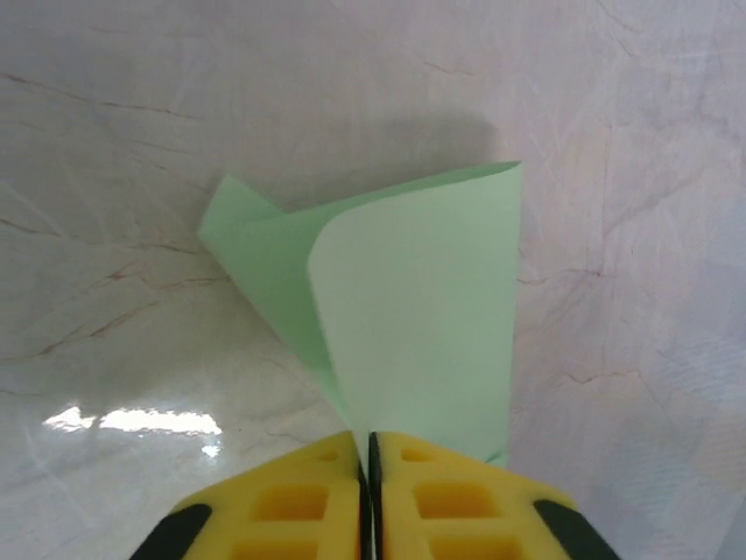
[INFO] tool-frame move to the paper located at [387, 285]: 0.2 inches right; 0.8 inches up; 1.5 inches forward
